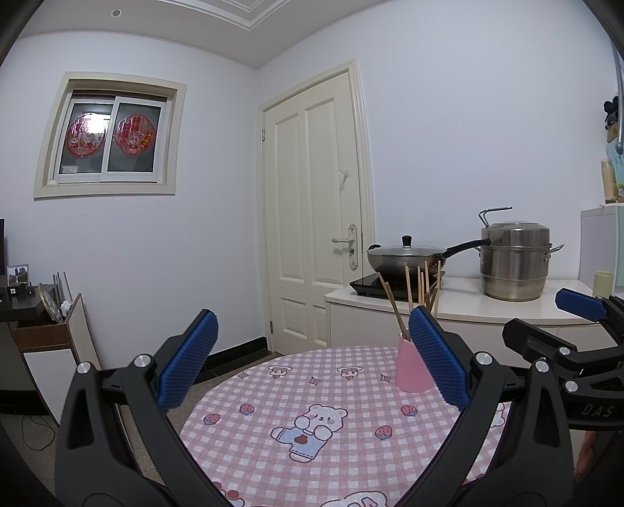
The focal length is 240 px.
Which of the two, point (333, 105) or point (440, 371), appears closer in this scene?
point (440, 371)

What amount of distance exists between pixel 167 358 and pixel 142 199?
1579 millimetres

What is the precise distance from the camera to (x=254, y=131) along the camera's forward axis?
185.5 centimetres

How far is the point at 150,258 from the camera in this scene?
4.186ft

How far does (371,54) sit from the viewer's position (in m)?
1.129

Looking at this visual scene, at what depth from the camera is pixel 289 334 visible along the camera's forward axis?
1731mm

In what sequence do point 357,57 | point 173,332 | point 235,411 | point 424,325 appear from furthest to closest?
point 173,332
point 357,57
point 235,411
point 424,325

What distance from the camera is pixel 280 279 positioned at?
174.7 cm

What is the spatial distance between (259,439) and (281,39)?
2.320 m

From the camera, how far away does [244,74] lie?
5.732 feet

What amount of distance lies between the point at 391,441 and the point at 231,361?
1.721 meters

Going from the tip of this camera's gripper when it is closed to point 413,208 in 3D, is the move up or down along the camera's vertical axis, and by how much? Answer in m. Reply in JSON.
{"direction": "up", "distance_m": 0.193}

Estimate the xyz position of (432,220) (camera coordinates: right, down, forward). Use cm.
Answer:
(55.3, -9.3, 102.9)

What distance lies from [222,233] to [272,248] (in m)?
0.392

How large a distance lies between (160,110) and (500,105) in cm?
210.6

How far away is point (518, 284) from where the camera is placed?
0.525 metres

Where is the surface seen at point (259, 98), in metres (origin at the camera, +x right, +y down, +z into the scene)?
(-0.480, -1.266, 1.835)

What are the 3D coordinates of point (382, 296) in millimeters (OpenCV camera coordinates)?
(225, 183, 763)

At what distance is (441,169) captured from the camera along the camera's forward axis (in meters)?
0.979

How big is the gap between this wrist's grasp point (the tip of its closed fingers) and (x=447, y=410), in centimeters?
36.2

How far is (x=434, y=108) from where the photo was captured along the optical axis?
955 mm

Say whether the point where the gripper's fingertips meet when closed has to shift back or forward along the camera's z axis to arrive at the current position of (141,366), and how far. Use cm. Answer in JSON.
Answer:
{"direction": "back", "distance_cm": 6.8}

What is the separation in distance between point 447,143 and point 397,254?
0.610m

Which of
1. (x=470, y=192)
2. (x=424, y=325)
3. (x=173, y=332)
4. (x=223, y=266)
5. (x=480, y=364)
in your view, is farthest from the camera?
(x=223, y=266)

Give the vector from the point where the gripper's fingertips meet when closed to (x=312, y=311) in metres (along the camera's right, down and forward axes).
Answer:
(-0.010, 0.435, 1.434)

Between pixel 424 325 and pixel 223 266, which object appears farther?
pixel 223 266
